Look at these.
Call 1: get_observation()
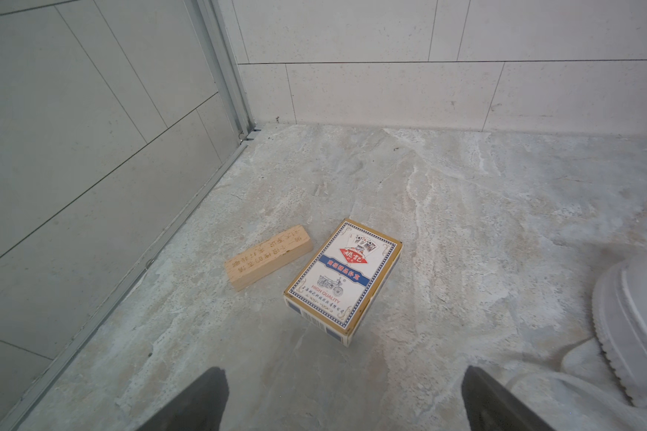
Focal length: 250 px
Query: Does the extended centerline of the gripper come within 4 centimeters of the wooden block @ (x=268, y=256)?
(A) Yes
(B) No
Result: B
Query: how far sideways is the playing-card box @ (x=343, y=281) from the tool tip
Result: Left 0.2 centimeters.
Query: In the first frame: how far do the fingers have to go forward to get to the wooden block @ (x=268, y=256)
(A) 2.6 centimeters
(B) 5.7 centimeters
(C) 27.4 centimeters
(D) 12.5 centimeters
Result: D
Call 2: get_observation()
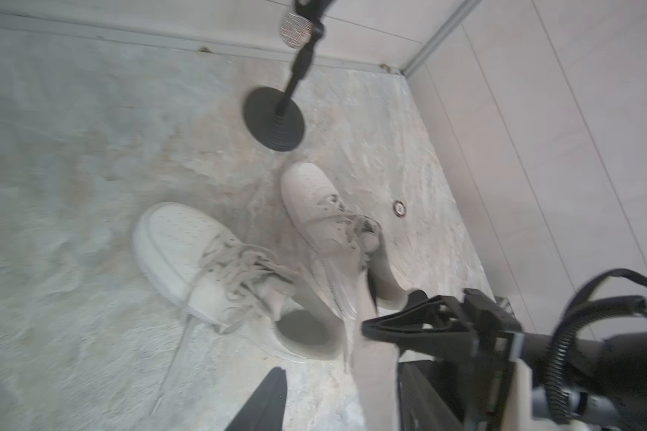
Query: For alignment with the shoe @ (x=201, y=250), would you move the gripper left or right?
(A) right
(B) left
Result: B
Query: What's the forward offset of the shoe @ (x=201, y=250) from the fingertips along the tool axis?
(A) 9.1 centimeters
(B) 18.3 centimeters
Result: B
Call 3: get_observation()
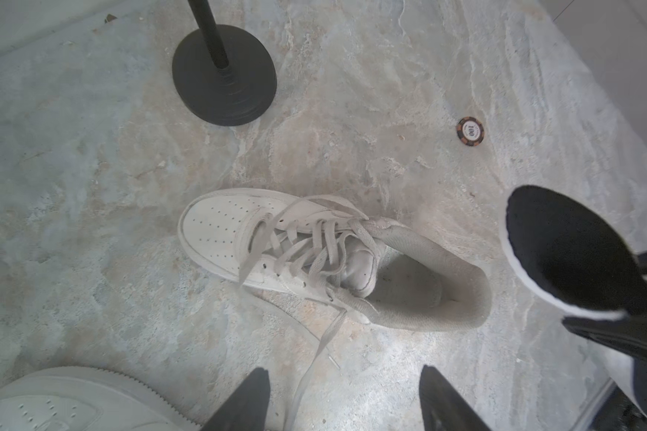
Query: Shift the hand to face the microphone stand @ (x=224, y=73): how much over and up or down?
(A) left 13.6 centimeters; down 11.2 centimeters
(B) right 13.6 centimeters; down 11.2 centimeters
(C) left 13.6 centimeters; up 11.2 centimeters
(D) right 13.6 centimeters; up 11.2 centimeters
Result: C
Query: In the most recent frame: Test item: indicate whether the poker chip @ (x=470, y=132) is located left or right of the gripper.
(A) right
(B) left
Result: A
